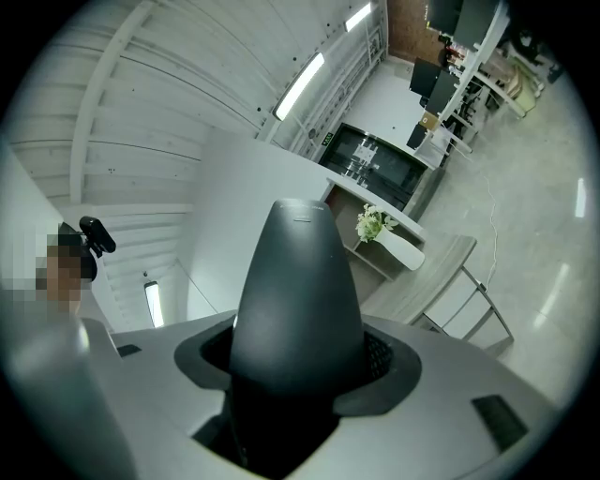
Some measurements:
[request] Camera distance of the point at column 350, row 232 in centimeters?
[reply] 82.4 centimeters.
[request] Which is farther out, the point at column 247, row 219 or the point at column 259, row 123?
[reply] The point at column 259, row 123.
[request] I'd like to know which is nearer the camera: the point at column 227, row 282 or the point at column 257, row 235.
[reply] The point at column 257, row 235.
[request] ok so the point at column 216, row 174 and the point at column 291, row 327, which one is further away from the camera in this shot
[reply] The point at column 216, row 174.
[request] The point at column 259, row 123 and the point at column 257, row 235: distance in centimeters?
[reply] 172.0 centimeters.
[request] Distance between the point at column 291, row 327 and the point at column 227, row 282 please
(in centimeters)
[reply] 156.4 centimeters.
